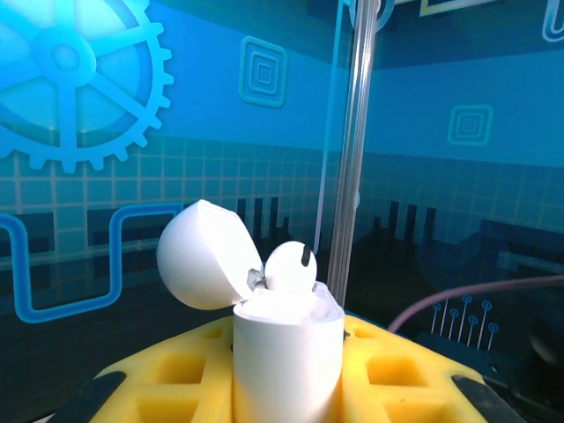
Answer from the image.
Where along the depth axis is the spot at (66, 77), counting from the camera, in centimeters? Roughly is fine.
Around 44 centimeters.

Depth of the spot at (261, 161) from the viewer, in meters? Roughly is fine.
Around 0.68 meters.

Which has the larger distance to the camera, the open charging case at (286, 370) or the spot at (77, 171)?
The spot at (77, 171).

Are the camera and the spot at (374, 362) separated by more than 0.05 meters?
Yes.

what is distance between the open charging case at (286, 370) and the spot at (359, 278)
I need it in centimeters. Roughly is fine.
Around 85 centimeters.

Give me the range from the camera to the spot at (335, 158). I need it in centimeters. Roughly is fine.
Around 84 centimeters.

